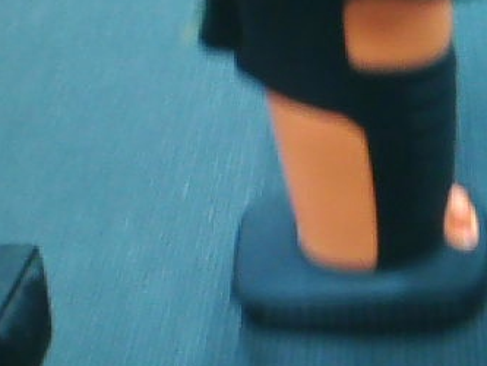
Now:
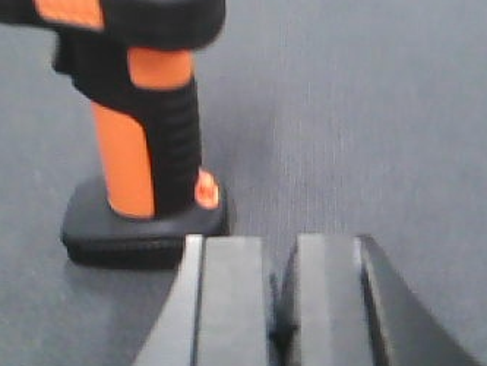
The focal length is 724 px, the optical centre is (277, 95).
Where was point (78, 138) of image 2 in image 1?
[232, 129]
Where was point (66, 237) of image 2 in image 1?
[238, 289]
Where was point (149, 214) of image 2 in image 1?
[370, 262]
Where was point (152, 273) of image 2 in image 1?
[373, 343]
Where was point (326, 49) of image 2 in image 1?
out of view
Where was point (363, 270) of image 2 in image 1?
on the gripper
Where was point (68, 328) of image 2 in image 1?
out of view
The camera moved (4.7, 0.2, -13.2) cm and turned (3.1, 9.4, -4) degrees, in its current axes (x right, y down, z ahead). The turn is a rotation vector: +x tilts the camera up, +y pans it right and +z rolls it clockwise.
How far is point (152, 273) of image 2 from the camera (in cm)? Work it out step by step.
In image 1: (373, 343)
Lens distortion: small
Corrected for the turn = (373, 343) rotated by (-3.1, -9.4, 4) degrees = (235, 388)
Parallax in y = 388 − 273 = 115 px
Pixels from centre = 388 − 95 = 293 px
Depth = (focal length × move down − pixels from centre × move ahead) / parallax = (724 × 0.2 − 293 × (-13.2)) / 115 = (144.8 − (-3867.6)) / 115 = 4012.4 / 115 = 34.9 cm
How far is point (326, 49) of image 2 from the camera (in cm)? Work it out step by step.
In image 1: out of view, so can't triangulate
Depth by eye ≈ 48.6 cm
